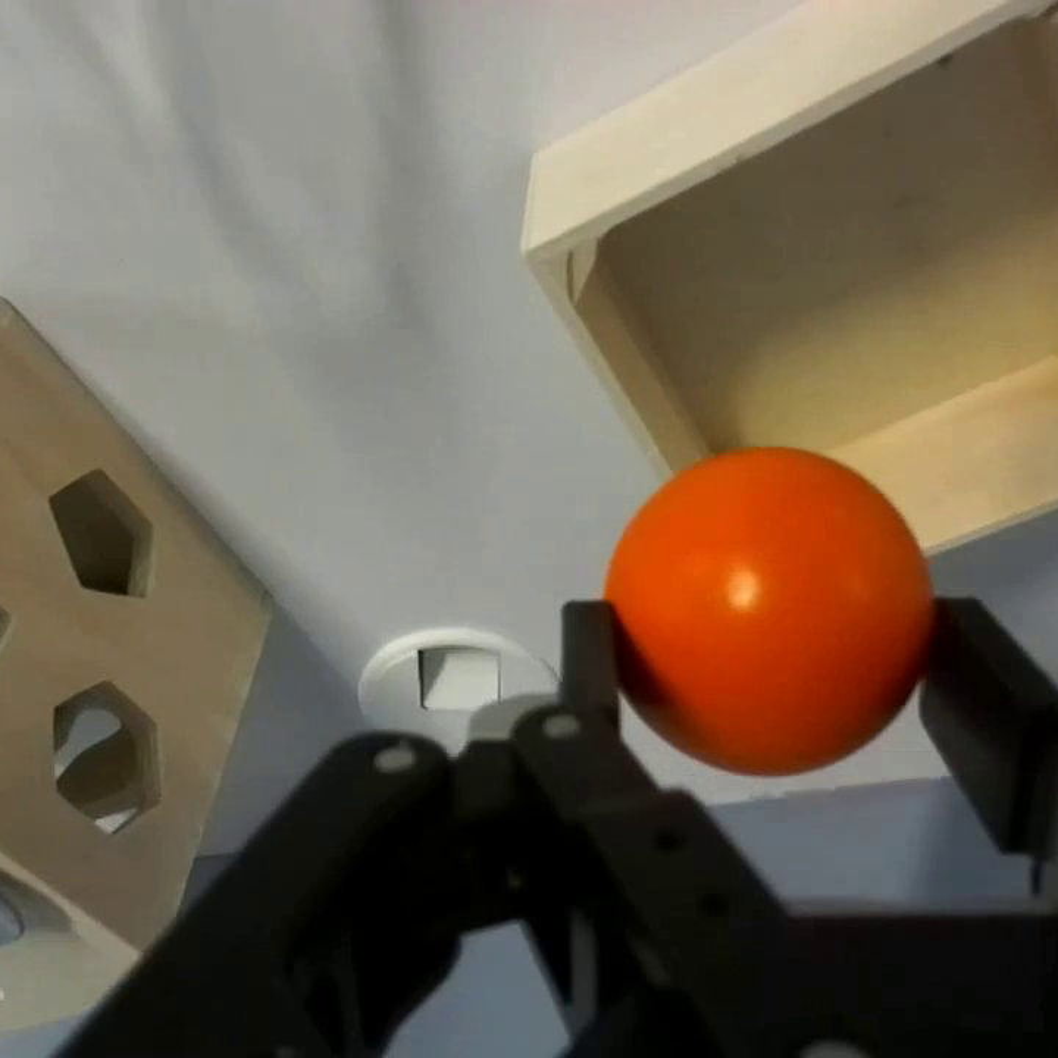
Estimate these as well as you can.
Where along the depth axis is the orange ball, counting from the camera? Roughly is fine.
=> 151 millimeters.
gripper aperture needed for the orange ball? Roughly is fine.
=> 48 millimeters.
